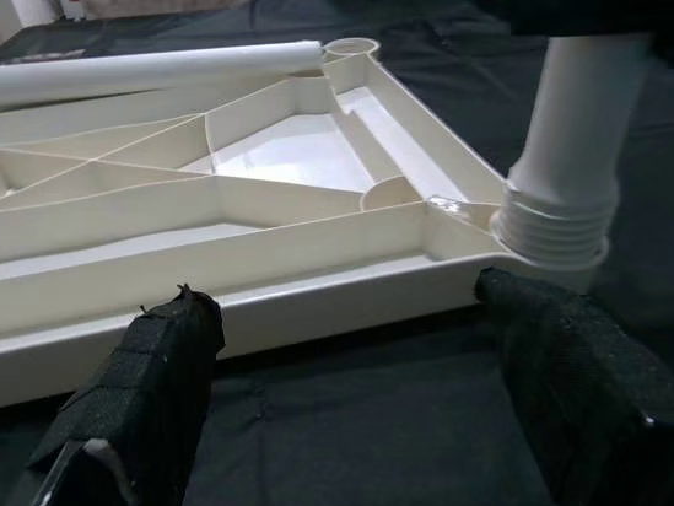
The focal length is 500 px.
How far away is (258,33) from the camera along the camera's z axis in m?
0.681

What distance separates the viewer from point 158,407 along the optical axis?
70 millimetres

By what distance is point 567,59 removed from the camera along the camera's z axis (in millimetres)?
175

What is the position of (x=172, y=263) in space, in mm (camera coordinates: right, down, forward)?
(-77, 5, 230)

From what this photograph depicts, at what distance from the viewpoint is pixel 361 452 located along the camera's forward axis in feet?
0.630

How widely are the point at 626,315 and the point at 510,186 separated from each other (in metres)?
0.087

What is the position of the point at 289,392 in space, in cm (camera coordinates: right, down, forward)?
(-2.1, 5.9, 21.4)

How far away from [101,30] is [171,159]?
553 mm

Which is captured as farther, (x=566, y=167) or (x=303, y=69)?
(x=303, y=69)

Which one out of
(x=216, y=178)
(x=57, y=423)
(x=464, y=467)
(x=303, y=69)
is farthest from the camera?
(x=303, y=69)

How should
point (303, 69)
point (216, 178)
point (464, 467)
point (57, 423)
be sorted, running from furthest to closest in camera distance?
1. point (303, 69)
2. point (216, 178)
3. point (464, 467)
4. point (57, 423)

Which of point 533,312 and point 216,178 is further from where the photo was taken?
point 216,178

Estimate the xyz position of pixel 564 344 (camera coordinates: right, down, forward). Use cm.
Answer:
(3.4, 1.4, 7.6)

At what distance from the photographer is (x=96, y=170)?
0.321 meters

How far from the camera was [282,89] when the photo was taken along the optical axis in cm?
41.9

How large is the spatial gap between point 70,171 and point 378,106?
24.3cm

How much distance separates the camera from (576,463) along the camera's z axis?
72 mm

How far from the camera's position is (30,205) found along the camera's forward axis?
0.309 meters

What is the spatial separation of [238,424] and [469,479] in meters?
0.091

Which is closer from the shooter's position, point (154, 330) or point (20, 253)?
point (154, 330)

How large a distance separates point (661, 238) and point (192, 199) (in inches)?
10.37

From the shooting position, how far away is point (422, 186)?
317 mm

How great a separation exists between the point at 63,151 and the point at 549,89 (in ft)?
1.118
